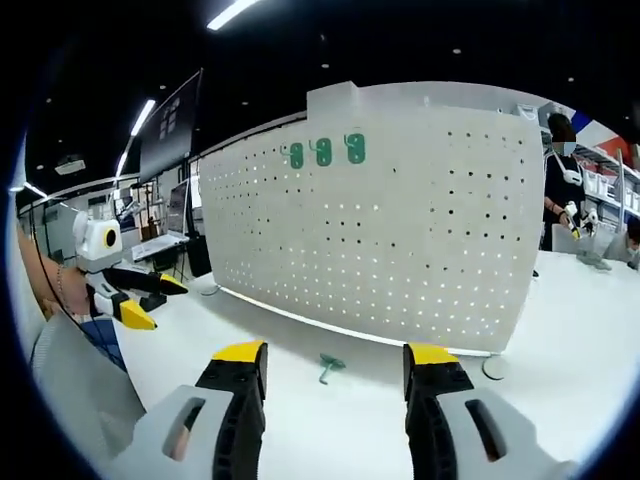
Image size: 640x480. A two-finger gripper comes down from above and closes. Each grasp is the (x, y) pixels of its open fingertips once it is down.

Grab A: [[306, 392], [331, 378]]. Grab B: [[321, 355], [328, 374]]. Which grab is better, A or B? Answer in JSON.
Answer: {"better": "B", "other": "misses"}

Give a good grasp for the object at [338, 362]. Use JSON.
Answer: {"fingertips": [[311, 362], [355, 366]]}

